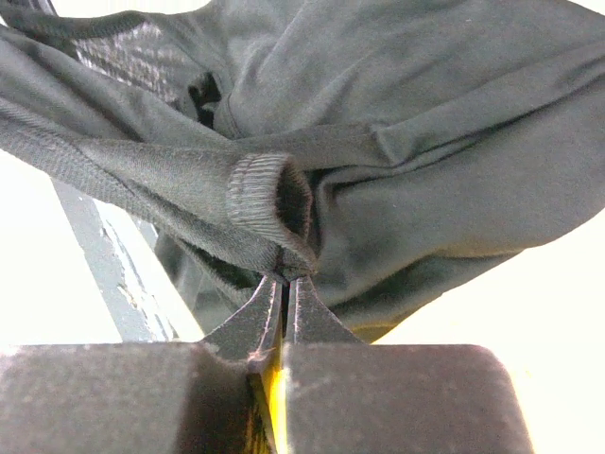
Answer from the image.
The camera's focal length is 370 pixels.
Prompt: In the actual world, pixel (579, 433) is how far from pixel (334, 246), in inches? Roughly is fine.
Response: Around 6 inches, point to point.

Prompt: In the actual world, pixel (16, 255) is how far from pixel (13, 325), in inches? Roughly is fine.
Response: Around 4 inches, point to point.

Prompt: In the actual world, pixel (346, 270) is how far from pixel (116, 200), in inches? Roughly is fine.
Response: Around 5 inches, point to point.

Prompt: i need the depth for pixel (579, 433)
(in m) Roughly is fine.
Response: 0.19 meters, roughly.

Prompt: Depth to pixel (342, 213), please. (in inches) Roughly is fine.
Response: Pixel (342, 213) sits about 8 inches away.

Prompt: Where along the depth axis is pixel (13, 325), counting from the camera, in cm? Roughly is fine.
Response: 53 centimeters, roughly.

